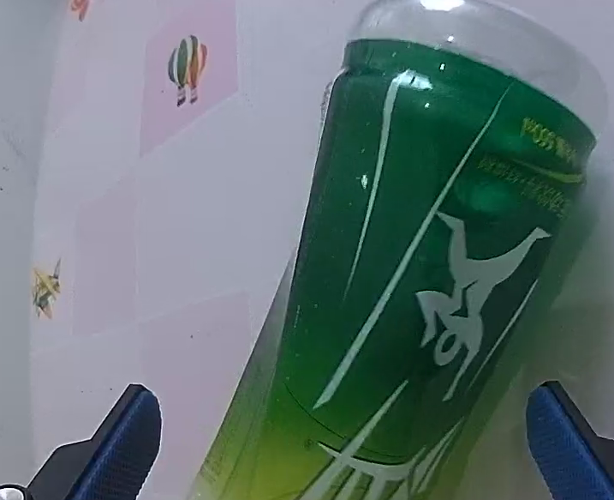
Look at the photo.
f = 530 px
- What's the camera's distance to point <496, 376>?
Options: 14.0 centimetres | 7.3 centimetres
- 14.0 centimetres
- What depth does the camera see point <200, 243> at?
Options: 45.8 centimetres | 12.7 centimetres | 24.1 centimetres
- 24.1 centimetres
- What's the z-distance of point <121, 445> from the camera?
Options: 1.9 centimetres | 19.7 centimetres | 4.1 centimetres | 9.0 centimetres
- 9.0 centimetres
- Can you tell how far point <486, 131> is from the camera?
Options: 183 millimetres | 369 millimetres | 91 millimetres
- 91 millimetres
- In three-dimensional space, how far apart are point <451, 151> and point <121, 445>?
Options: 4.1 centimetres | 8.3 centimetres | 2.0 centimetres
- 8.3 centimetres
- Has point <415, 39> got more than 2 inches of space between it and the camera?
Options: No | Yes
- Yes
